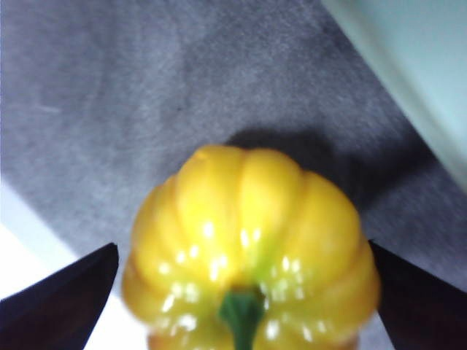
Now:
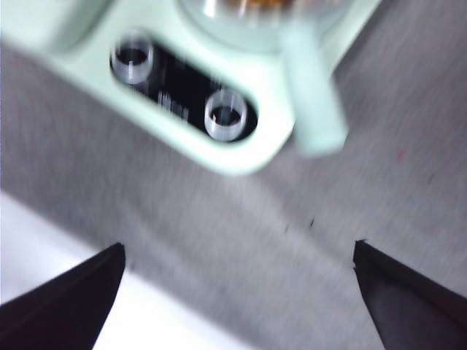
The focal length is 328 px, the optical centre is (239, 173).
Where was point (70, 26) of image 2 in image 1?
out of view
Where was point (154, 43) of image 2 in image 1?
out of view
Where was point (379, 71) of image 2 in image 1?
out of view
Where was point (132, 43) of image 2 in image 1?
out of view
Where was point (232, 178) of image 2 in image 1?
out of view
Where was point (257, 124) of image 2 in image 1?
out of view
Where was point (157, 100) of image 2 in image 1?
out of view
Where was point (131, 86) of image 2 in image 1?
out of view
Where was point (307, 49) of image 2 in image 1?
out of view
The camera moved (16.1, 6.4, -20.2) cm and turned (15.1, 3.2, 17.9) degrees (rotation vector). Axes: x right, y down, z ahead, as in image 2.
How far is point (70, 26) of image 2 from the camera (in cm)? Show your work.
Match in image 1: out of view, so can't triangulate
Estimated depth ≈ 25.3 cm
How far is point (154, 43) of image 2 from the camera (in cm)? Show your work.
Match in image 1: out of view, so can't triangulate
Estimated depth ≈ 27.4 cm
